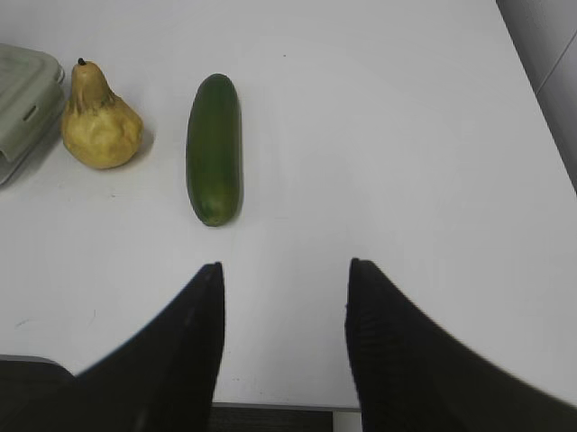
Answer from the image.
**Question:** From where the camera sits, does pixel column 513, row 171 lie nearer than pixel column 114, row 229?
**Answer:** no

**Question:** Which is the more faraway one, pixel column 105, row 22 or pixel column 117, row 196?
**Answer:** pixel column 105, row 22

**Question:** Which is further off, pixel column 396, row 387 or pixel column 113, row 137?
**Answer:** pixel column 113, row 137

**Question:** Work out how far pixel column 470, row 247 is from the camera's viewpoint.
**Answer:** 41.1 cm

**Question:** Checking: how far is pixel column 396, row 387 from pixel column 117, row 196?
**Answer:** 38.3 cm

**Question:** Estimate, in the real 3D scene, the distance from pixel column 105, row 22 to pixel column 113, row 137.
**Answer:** 25.7 cm

